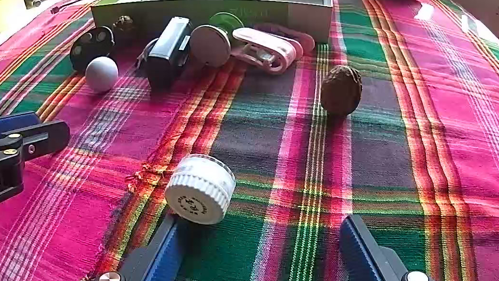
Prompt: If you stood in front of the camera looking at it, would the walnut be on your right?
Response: No.

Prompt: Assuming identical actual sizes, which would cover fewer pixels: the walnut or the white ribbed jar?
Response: The walnut.

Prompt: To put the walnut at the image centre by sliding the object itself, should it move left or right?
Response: Left.

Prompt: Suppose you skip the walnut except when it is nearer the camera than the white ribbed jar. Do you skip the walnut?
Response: Yes.

